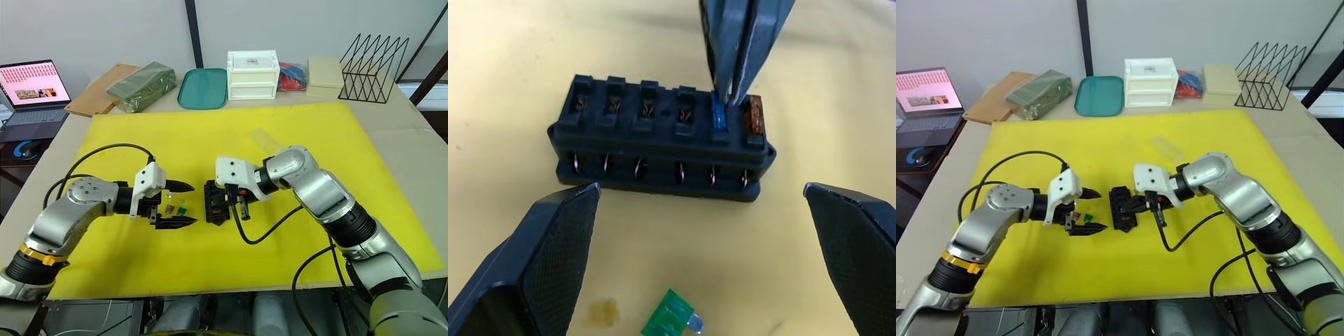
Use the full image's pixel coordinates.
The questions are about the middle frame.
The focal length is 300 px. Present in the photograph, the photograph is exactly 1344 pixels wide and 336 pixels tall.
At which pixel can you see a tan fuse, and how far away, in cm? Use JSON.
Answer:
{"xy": [754, 114], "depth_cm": 13.7}

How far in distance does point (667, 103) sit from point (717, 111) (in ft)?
0.08

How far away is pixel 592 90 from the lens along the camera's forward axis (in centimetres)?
14.3

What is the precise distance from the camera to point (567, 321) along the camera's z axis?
73mm

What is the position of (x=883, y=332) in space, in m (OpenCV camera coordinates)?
(0.045, 0.035, 0.064)

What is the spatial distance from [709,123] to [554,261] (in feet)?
0.30

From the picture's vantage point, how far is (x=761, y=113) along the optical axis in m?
0.14

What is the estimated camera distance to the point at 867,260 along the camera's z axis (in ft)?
0.23

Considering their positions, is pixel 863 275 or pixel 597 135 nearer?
pixel 863 275

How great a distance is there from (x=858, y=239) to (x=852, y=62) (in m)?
0.19

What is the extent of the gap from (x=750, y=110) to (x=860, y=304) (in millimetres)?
90

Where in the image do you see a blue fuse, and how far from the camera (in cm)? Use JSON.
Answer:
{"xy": [719, 116], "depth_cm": 13.4}

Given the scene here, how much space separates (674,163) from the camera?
5.46 inches

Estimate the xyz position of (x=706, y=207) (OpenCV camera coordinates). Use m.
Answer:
(0.017, 0.019, 0.148)

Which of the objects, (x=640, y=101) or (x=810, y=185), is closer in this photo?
(x=810, y=185)

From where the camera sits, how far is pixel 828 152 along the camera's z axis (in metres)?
0.17

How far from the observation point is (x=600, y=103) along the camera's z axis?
13.9 cm

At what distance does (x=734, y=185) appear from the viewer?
0.14 meters

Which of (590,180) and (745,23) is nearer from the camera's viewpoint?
(745,23)
